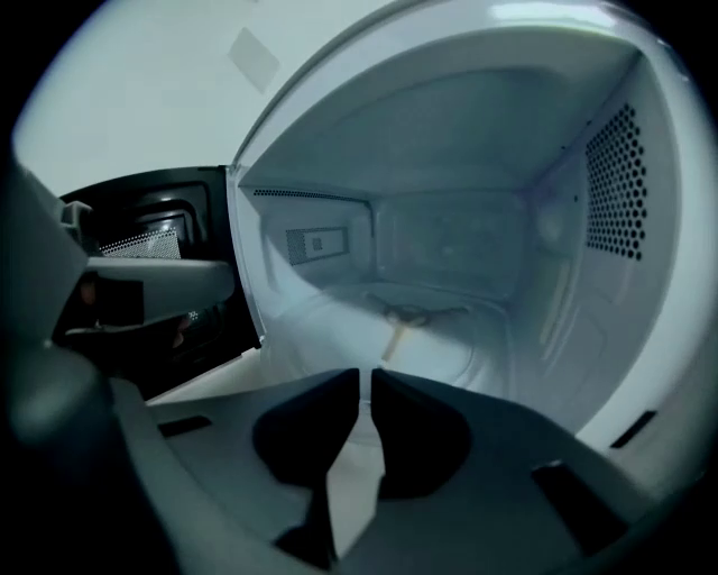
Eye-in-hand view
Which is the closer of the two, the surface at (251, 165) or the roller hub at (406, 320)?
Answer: Comparing how far the surface at (251, 165) and the roller hub at (406, 320) are from the camera, the nearer is the surface at (251, 165).
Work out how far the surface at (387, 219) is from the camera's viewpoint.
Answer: From where the picture was taken, the surface at (387, 219) is about 34.9 cm away.
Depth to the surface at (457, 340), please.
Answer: In camera coordinates, the surface at (457, 340) has a depth of 16.8 cm.
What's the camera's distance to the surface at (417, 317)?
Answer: In this image, the depth of the surface at (417, 317) is roughly 21.8 cm.
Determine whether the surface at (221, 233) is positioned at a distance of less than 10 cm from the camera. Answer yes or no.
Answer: no
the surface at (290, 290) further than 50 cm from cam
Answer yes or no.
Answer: no
